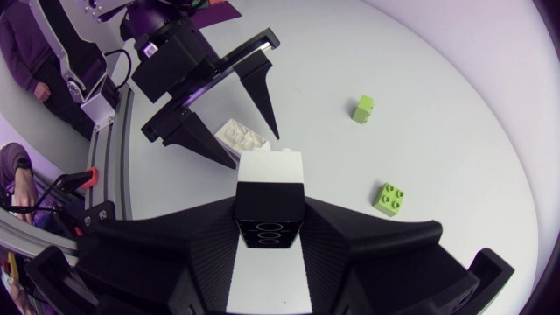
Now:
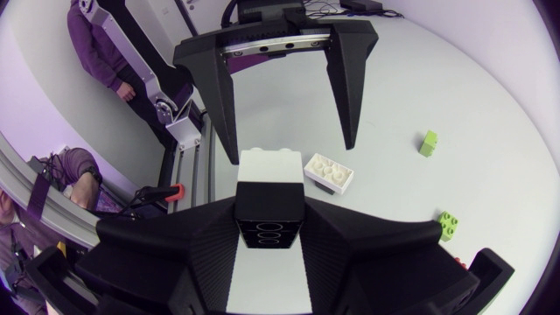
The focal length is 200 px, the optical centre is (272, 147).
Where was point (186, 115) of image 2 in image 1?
[99, 92]
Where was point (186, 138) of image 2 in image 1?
[101, 117]
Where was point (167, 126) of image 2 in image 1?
[82, 105]
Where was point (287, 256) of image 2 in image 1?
hidden
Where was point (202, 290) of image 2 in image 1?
on the gripper
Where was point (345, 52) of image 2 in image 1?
moved
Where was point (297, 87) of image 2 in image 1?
[218, 54]
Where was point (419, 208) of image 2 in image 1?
[355, 180]
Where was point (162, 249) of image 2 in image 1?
on the gripper
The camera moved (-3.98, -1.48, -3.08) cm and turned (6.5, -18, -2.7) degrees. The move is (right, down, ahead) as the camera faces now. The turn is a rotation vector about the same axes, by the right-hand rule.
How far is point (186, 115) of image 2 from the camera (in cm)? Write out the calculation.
Same point in image 1: (99, 92)
Lens distortion: too large to triangulate
Estimated depth ≈ 35.8 cm
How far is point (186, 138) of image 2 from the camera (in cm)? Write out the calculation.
Same point in image 1: (101, 117)
Lens distortion: too large to triangulate
Estimated depth ≈ 38.9 cm
